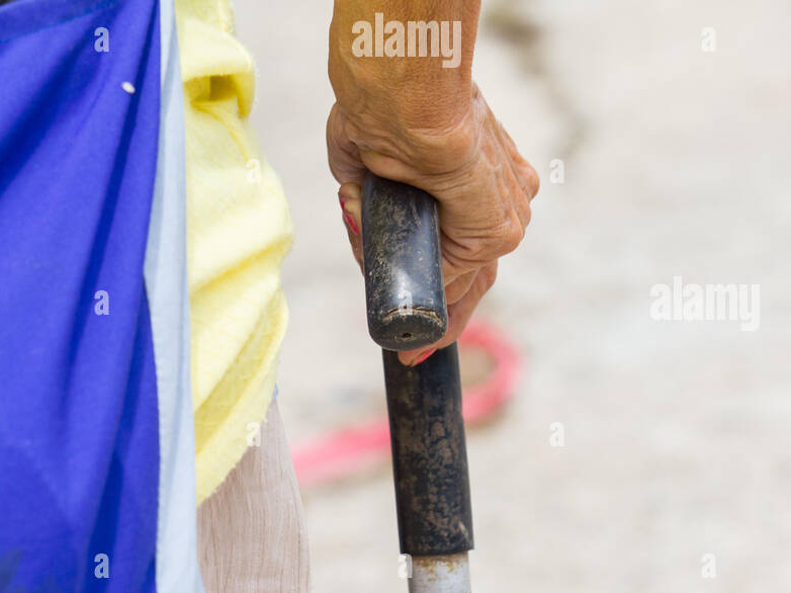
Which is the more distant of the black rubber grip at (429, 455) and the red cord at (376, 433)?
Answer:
The red cord
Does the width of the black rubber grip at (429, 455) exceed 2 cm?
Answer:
Yes
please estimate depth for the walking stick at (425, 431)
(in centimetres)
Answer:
Approx. 106.0 cm
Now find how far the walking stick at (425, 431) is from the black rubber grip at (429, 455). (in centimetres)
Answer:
Approx. 1.1 cm
